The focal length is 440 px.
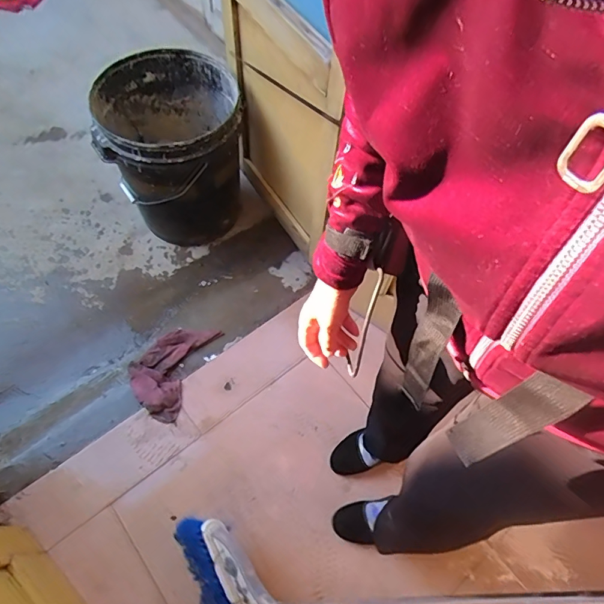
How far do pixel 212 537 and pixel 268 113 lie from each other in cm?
109.1

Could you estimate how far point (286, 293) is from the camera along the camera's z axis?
1.326 m

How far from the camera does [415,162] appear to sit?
21.8 cm

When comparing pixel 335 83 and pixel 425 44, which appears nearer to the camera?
pixel 425 44

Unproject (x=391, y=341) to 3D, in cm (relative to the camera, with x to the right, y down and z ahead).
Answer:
(12.8, 5.8, 63.5)

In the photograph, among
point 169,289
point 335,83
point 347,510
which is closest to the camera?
point 335,83

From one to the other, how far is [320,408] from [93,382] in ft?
2.018

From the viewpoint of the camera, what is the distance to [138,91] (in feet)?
4.239

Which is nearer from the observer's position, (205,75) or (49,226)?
(205,75)

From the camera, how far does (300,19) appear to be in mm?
855

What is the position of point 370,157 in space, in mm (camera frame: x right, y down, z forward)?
(66, -139, 425)

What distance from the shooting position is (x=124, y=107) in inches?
50.45

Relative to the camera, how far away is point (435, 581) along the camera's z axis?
94.4 cm

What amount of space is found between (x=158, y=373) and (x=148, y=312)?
0.229 metres

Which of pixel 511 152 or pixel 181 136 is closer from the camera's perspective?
pixel 511 152

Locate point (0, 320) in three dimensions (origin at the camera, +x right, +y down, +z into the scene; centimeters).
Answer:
(-85.4, 5.4, 124.8)

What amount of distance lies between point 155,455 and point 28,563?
30.1 cm

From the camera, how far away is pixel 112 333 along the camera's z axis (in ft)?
4.188

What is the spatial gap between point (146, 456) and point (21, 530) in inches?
10.83

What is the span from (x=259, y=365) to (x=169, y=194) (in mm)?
511

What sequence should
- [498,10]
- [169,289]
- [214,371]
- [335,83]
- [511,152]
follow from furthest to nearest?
[169,289] > [214,371] > [335,83] > [511,152] > [498,10]

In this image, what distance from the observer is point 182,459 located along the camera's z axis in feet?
3.440

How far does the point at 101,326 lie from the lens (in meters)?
1.285
